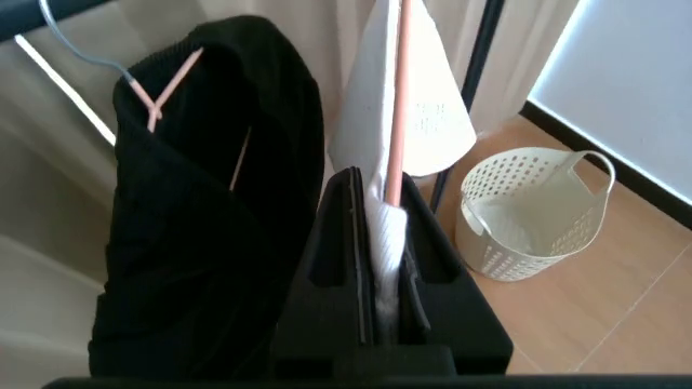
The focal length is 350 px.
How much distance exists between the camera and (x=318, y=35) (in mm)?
638

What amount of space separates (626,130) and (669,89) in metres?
0.201

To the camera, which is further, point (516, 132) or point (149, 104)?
point (516, 132)

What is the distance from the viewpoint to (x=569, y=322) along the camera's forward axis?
1.125 m

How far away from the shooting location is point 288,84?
0.352m

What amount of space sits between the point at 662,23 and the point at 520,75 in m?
0.398

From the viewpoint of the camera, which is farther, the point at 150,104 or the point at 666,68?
the point at 666,68

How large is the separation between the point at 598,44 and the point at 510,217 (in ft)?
2.185

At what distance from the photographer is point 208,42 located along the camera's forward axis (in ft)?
0.829

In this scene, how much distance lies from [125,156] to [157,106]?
3.8 cm

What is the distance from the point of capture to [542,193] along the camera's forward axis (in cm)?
122.0

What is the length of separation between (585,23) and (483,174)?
0.626m

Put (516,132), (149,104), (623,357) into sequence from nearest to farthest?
(149,104)
(623,357)
(516,132)

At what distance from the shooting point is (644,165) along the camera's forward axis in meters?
1.322

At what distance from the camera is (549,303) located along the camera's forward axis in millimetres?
1166

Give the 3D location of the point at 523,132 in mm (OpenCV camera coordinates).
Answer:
(793, -284, 1537)

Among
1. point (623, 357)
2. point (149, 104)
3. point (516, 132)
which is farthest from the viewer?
point (516, 132)

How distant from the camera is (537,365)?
1063 mm

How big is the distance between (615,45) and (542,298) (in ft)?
2.907

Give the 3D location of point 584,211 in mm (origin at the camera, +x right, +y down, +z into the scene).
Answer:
(765, 47, 1105)

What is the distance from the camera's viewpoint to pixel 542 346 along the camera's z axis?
1.095 m

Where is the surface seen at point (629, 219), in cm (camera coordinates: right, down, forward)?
(107.6, 8.7, 130.4)
